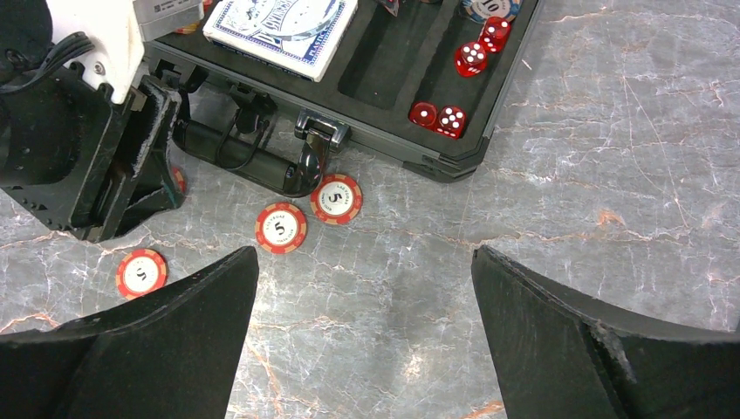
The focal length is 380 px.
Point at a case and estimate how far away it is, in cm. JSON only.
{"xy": [392, 70], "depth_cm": 27.9}
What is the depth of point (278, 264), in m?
0.286
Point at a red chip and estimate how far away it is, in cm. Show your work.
Location: (142, 268)
Edge pixels: (116, 283), (164, 261)
Apparent span = √((164 - 116)² + (283 - 261)²) = 53 px
Actual span ≈ 4.0 cm
Depth = focal length · actual span / apparent span = 380 · 4.0 / 53 = 28.7 cm
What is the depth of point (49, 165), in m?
0.180
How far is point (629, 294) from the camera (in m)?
0.271
